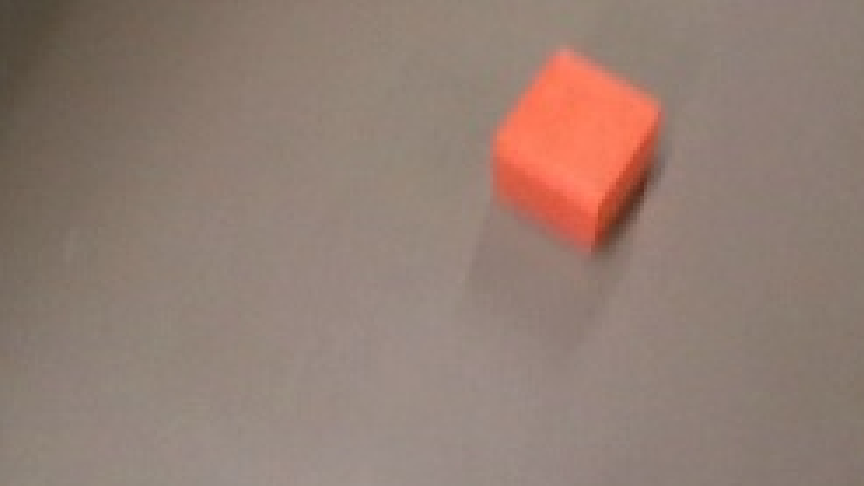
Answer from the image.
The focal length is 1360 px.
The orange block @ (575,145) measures 5.7cm across.
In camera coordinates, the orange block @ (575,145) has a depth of 53.3cm.
